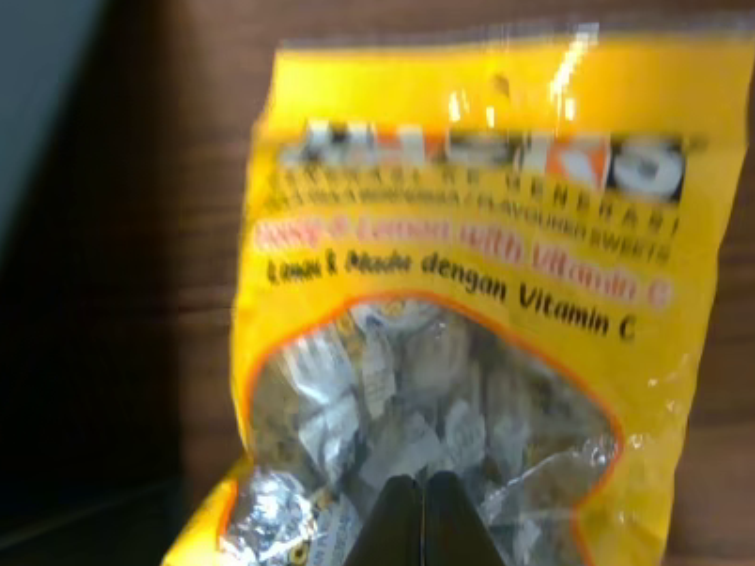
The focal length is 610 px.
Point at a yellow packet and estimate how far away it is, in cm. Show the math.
Pixel: (491, 175)
Endpoints: (236, 299), (698, 362)
Size in the image = √((698 - 236)² + (362 - 299)²) = 466 px
True size ≈ 9.7 cm
Distance from the camera = focal length × true size / size in the image = 610 × 9.7 / 466 = 12.7 cm
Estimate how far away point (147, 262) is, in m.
0.165
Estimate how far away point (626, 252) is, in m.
0.124
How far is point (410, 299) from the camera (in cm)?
12.0
